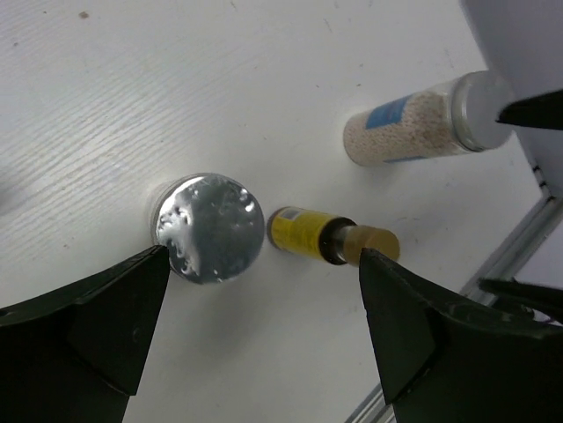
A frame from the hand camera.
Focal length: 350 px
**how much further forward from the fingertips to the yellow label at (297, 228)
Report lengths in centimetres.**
About 9.3 cm along the axis.

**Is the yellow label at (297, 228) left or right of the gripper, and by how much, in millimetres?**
24 mm to the right, approximately.

